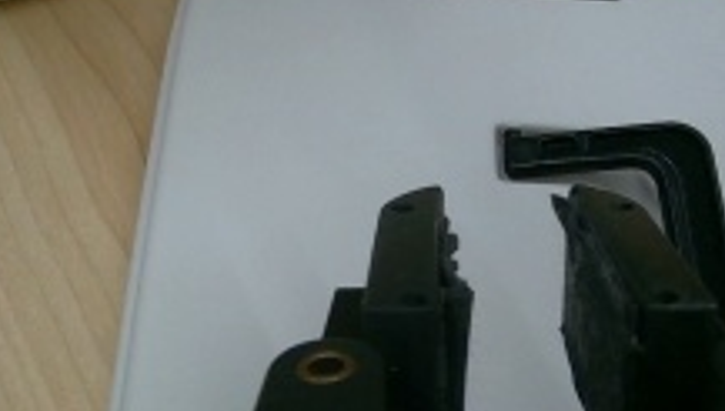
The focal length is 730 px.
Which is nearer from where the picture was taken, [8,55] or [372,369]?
[372,369]

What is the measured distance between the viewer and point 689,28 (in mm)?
200

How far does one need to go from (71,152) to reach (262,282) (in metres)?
0.075

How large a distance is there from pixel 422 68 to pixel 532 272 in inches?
2.40

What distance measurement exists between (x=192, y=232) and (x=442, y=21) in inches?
3.39

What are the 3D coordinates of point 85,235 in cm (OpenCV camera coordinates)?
(-7.1, 0.8, 19.7)

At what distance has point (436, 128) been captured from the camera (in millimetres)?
183

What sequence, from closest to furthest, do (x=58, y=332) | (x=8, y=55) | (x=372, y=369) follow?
1. (x=372, y=369)
2. (x=58, y=332)
3. (x=8, y=55)

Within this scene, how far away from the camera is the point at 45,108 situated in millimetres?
210

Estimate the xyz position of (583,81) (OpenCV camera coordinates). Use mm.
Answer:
(60, -33, 191)

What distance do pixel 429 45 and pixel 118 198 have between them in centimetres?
9.2

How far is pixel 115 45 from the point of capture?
219mm

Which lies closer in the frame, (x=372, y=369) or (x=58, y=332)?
(x=372, y=369)

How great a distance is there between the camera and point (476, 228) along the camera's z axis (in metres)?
0.173

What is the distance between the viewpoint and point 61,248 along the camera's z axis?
195 mm

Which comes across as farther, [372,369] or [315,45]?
[315,45]

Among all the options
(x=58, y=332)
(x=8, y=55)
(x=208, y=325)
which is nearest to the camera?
(x=208, y=325)

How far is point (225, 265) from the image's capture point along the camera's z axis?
0.548ft

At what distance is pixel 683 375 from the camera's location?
72 millimetres

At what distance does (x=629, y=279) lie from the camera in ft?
0.254

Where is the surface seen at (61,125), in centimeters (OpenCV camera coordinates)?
(-8.1, -2.2, 20.9)

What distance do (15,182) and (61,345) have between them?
4.7cm
